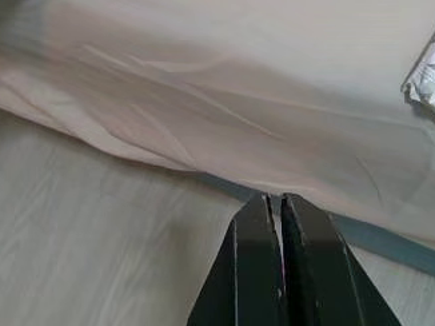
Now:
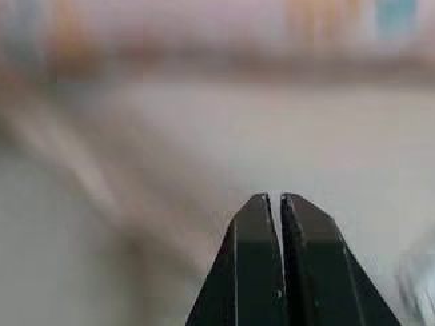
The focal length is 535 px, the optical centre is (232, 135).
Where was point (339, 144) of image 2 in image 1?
out of view
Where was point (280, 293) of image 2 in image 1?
on the gripper
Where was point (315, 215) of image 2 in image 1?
on the gripper
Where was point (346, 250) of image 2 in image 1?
on the gripper
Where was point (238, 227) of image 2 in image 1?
on the gripper
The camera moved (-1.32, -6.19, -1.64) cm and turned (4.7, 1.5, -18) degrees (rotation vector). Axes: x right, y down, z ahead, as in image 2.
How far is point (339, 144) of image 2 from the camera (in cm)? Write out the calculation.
Match in image 1: out of view, so can't triangulate
Depth by eye ≈ 35.2 cm
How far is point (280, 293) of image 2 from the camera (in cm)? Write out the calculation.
Match in image 1: it moves with the camera, so can't triangulate
Depth by eye ≈ 7.7 cm
